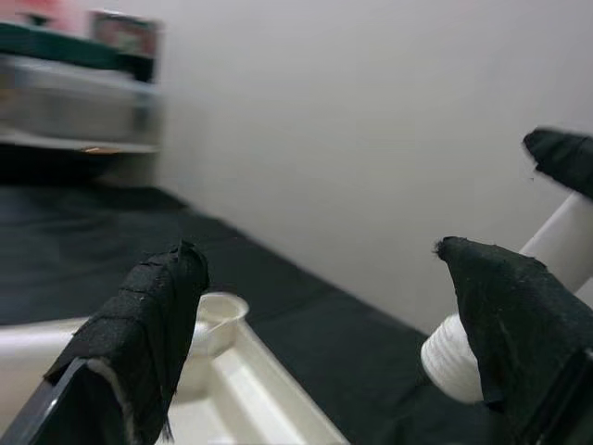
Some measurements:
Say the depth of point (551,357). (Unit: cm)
The depth is 6.3 centimeters.
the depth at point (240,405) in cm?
I'd estimate 34.2 centimeters.
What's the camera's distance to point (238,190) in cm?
Roughly 89.6 centimeters from the viewpoint.
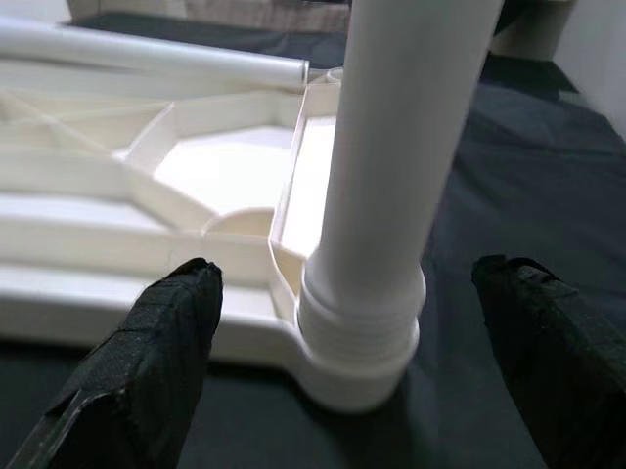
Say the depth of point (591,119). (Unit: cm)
The depth is 44.4 centimeters.
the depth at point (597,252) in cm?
I'd estimate 25.7 centimeters.
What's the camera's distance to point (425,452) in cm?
Roughly 15.5 centimeters from the viewpoint.
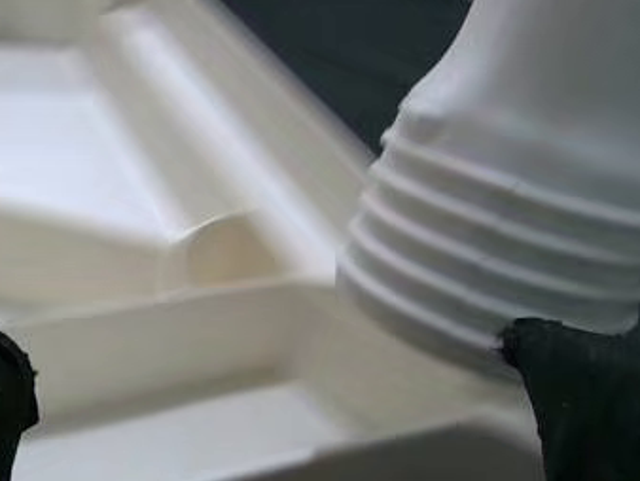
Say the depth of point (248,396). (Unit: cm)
The depth is 20.3 centimeters.
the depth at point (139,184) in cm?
I'd estimate 28.9 centimeters.
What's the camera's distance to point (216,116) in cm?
Roughly 29.4 centimeters from the viewpoint.
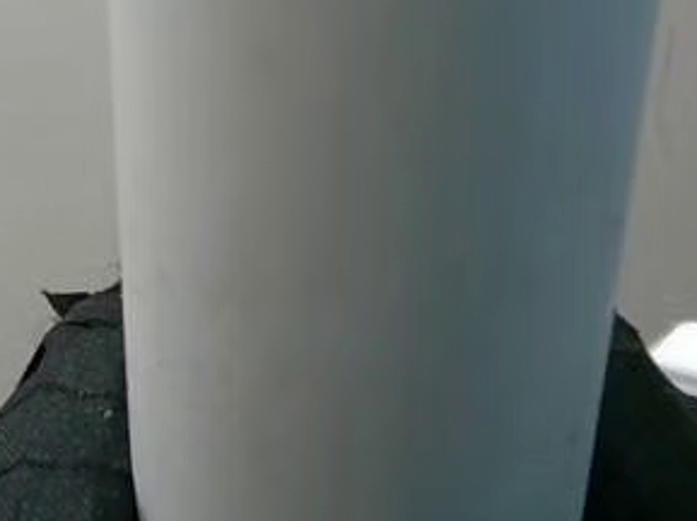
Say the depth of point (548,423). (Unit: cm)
The depth is 6.1 centimeters.
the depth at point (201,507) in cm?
I'd estimate 6.1 centimeters.
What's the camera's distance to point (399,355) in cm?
Roughly 5.6 centimeters from the viewpoint.
